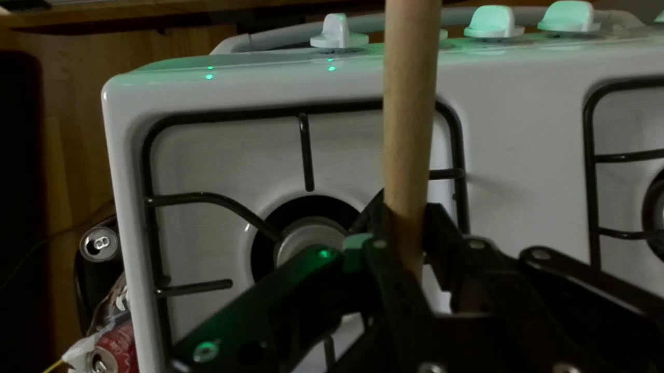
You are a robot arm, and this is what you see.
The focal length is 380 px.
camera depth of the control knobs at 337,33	12.3 in
